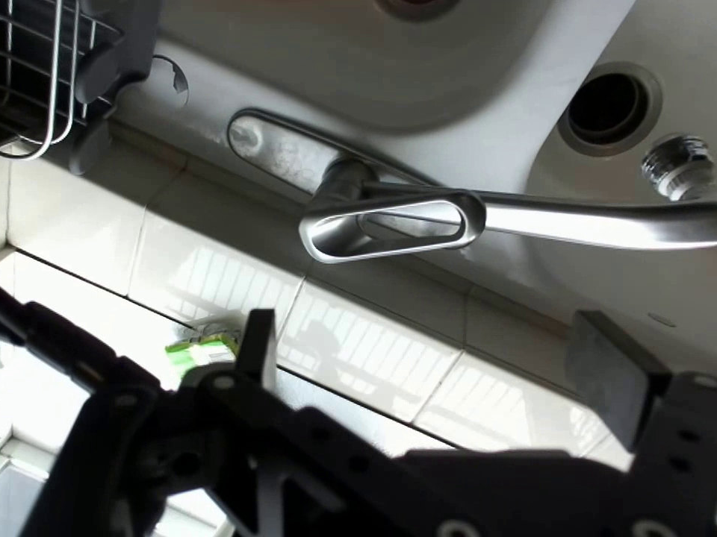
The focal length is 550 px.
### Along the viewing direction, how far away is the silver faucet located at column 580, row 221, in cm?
29.9 centimeters or so.

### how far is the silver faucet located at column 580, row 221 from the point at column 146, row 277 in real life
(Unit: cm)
That's roughly 34.7 centimeters.

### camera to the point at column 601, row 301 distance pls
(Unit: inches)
Estimated at 21.2 inches.

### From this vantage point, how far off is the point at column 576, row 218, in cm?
I'd estimate 30.0 centimeters.

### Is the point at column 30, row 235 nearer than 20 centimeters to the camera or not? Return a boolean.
false

